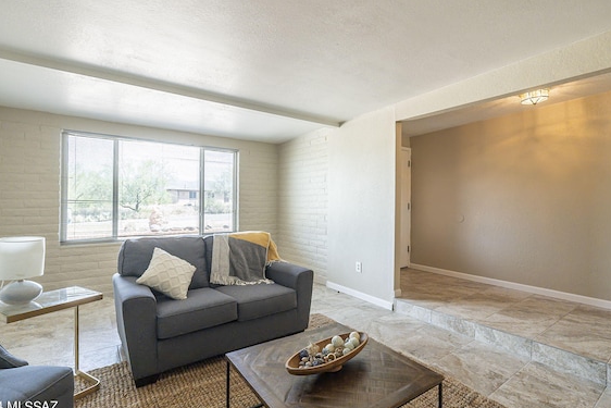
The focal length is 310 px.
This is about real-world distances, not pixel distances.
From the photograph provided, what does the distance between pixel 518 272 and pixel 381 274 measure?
6.03ft

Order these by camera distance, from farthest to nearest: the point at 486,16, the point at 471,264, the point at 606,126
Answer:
the point at 471,264 → the point at 606,126 → the point at 486,16

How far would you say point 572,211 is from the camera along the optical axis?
3505mm

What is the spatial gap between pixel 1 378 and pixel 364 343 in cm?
171

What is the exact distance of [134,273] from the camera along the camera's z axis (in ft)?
8.73

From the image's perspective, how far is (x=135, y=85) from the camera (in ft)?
9.29

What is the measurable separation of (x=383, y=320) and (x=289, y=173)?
2.98 meters

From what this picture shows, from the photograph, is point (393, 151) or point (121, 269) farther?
point (393, 151)

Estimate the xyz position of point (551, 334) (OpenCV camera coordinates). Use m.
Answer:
(2.05, 1.08, 2.58)

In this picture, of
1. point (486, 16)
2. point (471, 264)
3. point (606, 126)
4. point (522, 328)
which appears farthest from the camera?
point (471, 264)

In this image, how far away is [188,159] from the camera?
486 cm

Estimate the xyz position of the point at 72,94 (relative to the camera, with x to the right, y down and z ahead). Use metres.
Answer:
(-2.36, -1.12, 3.15)

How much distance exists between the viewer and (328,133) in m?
4.60

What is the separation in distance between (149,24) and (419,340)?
327cm

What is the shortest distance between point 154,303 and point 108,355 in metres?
0.87

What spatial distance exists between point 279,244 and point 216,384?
3.53 m

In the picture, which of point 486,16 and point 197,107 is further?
point 197,107

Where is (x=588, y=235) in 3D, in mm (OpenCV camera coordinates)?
(3134, 345, 3379)

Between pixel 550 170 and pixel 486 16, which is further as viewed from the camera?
pixel 550 170

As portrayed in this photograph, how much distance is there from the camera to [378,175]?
12.4 feet

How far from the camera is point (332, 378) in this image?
5.12 feet

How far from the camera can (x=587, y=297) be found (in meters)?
3.37

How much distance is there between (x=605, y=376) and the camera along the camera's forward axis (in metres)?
2.12
